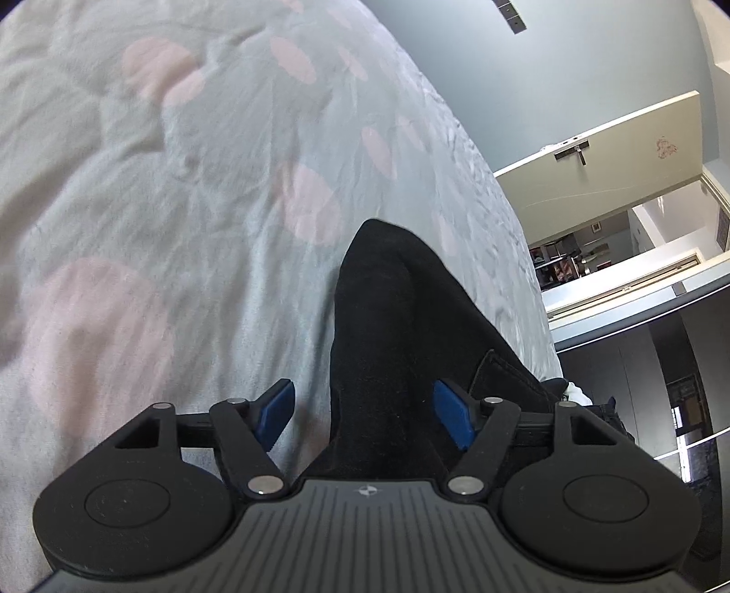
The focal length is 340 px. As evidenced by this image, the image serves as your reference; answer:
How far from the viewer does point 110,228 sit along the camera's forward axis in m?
0.116

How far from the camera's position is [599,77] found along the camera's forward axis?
1.322 meters

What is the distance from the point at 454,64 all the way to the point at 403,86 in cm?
130.3

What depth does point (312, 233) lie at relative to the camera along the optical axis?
0.760 ft

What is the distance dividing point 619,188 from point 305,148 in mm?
2570

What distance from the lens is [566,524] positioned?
0.043 meters

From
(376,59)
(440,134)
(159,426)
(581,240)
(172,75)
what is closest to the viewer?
(159,426)

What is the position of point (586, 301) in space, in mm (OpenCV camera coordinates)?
(2089, -38, 2760)

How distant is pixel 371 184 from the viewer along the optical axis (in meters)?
0.326

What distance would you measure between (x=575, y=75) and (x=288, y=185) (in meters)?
2.125

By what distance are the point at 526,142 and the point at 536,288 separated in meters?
1.208

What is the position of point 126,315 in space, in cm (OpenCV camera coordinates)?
(-9.9, 0.4, 11.5)

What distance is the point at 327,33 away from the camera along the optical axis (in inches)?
15.11

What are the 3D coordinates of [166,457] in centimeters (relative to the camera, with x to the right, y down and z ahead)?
(-4.5, 3.4, 6.2)

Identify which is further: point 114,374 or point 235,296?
point 235,296

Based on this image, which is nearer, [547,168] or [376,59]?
[376,59]

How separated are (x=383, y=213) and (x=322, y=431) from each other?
0.220m

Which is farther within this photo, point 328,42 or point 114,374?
point 328,42

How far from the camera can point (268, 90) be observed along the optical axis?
237mm

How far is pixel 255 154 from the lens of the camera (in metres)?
0.207

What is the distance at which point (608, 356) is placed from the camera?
172.0 cm

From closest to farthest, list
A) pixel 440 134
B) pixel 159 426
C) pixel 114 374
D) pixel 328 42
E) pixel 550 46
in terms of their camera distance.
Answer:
pixel 159 426 < pixel 114 374 < pixel 328 42 < pixel 440 134 < pixel 550 46

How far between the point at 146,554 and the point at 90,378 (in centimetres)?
9.1
